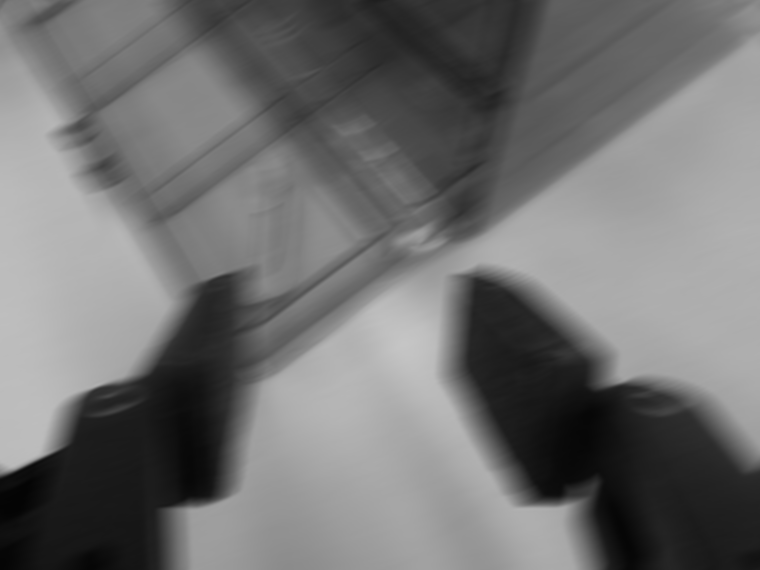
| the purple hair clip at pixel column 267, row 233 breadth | 0.6 inches |
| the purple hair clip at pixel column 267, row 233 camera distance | 7.5 inches |
